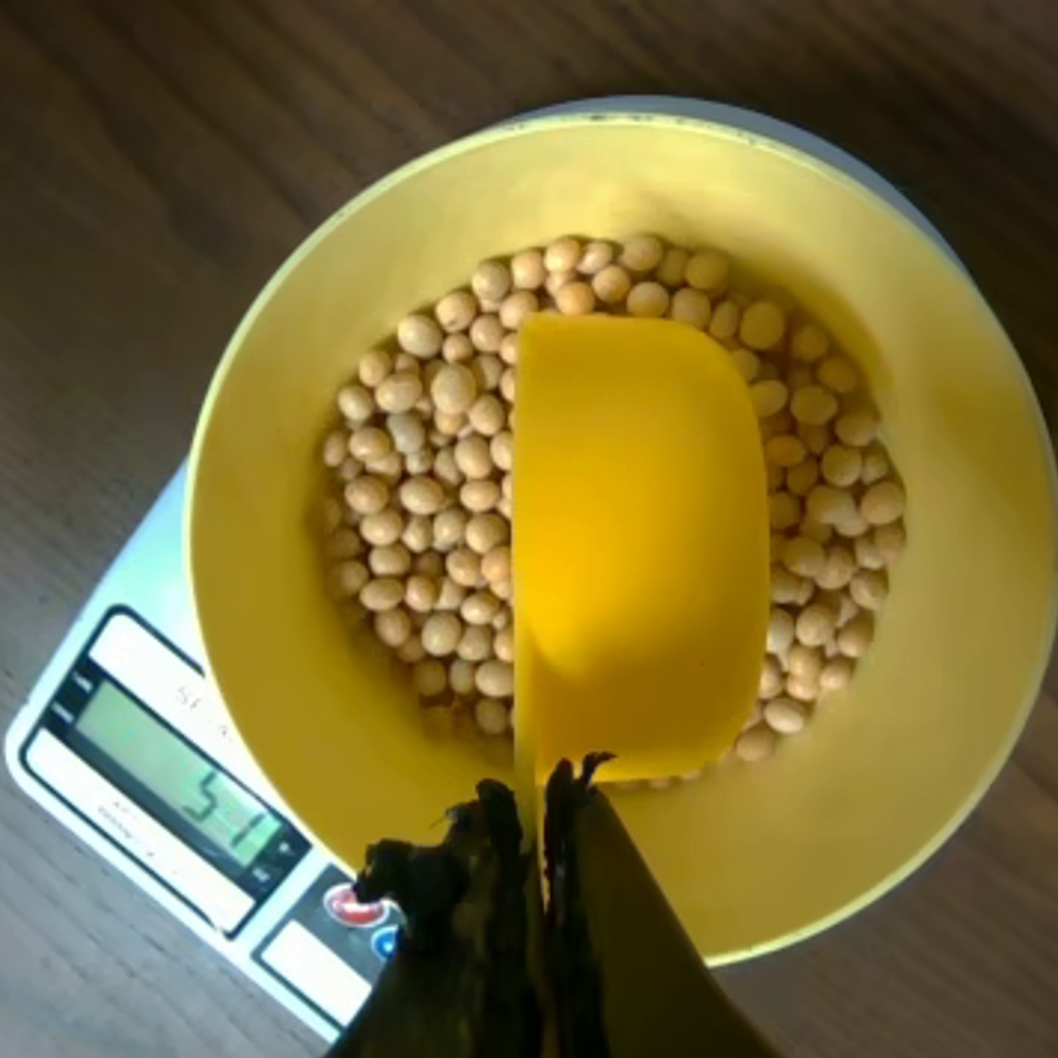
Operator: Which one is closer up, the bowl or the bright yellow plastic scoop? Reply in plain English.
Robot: Should be the bright yellow plastic scoop.
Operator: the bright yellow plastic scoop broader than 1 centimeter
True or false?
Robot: True.
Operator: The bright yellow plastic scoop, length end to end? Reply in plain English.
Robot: It's about 5.9 centimeters long.
